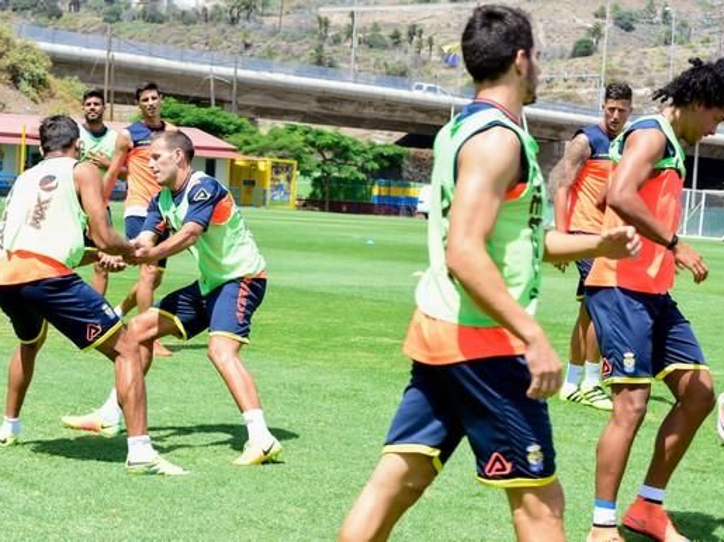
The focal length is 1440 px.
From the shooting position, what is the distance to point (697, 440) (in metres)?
10.2

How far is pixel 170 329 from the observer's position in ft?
29.6

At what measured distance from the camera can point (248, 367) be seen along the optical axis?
41.7ft

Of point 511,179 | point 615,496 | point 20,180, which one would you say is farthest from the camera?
point 20,180

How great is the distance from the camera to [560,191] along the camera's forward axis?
11292mm

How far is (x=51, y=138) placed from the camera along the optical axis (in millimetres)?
8551

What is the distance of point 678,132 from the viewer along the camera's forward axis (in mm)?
7136

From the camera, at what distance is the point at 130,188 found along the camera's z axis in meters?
13.6

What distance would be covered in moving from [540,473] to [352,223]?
48.2 m

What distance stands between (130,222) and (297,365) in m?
2.12

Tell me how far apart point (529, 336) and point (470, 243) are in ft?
1.17

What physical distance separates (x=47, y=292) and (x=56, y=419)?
174cm

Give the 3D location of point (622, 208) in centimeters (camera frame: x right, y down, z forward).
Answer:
(121, -29, 672)

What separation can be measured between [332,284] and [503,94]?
58.6 feet

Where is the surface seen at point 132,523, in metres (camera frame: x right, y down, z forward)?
(-1.11, 1.23, 7.00)

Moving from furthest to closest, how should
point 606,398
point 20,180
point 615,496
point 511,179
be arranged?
1. point 606,398
2. point 20,180
3. point 615,496
4. point 511,179

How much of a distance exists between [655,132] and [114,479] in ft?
11.5

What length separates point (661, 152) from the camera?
6921 mm

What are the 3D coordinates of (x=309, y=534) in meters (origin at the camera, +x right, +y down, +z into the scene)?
(-0.25, 1.27, 6.92)

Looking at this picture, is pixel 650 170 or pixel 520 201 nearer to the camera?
pixel 520 201

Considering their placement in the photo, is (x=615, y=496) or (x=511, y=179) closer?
(x=511, y=179)

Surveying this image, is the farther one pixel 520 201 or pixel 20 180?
pixel 20 180

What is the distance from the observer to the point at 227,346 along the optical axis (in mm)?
8866
